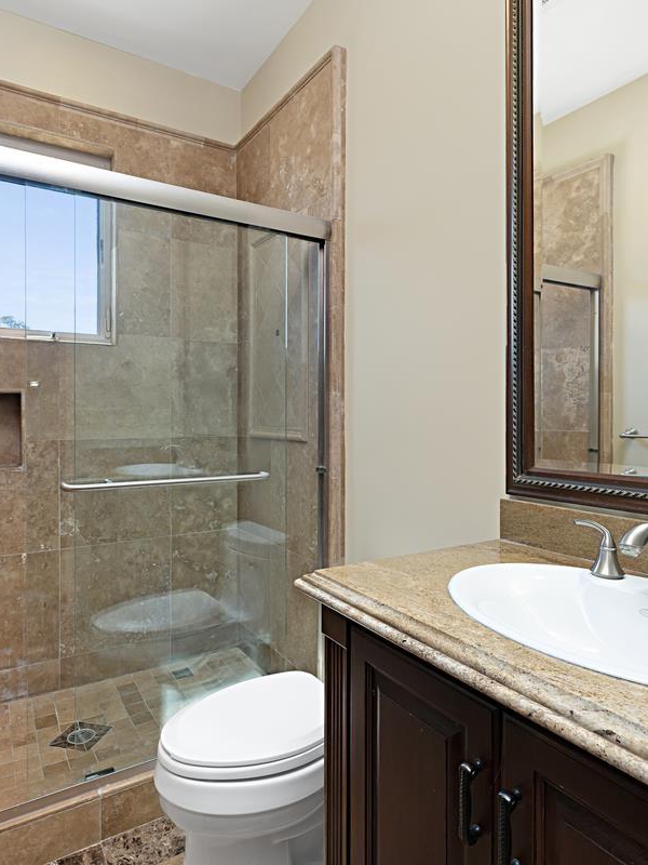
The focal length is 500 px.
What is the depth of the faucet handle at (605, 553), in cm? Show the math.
Opposite edges: (591, 520), (610, 580)
Real size ≈ 11.6 cm
Size in pixels = √((610 − 591)² + (580 − 520)²) = 63 px
Depth = focal length × real size ÷ size in pixels = 500 × 11.6 ÷ 63 = 92.1 cm
